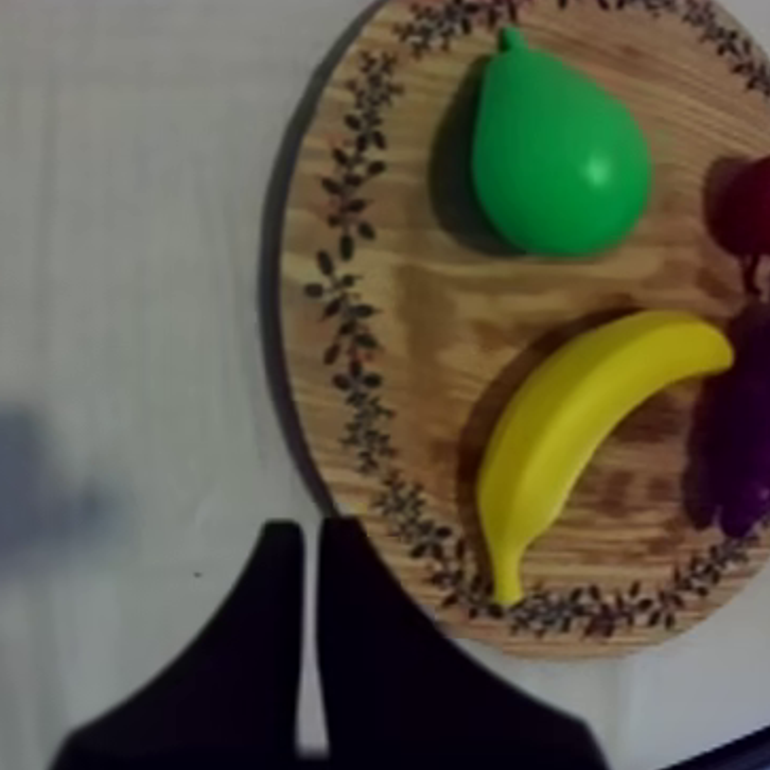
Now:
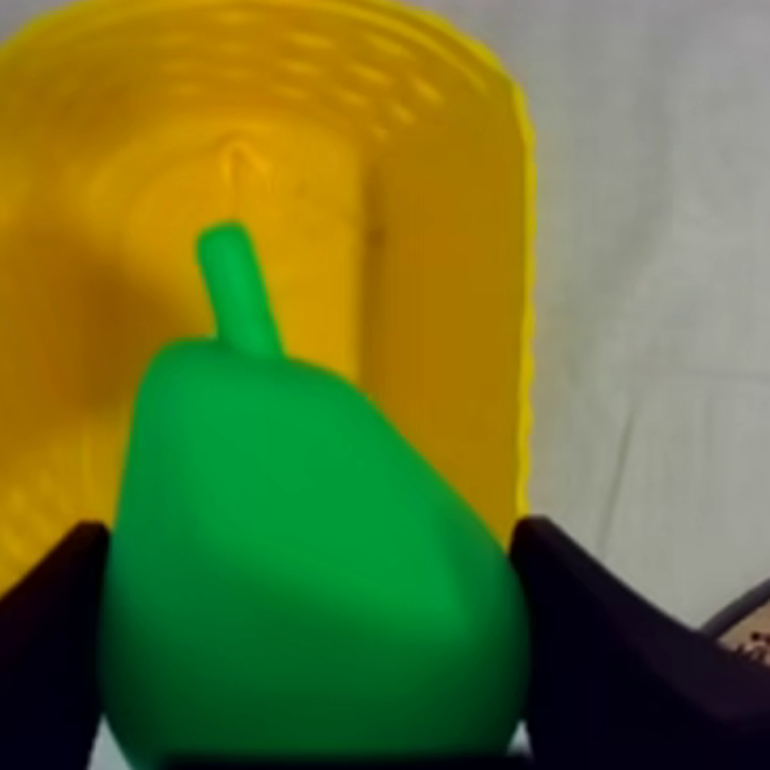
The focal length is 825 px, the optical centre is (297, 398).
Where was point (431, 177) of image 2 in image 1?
out of view
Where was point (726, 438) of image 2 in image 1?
out of view
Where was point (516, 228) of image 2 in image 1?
out of view
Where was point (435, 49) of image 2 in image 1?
out of view
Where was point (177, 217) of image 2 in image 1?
out of view
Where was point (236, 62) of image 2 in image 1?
out of view
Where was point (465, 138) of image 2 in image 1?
out of view
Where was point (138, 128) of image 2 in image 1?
out of view
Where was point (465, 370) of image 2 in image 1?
out of view
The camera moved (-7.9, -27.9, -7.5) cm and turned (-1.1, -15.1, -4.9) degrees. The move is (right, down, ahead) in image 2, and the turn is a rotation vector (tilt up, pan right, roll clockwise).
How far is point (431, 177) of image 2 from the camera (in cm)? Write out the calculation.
Same point in image 1: out of view, so can't triangulate
Depth: about 29.5 cm
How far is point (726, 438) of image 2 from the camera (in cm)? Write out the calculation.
Same point in image 1: out of view, so can't triangulate
Depth: about 36.5 cm
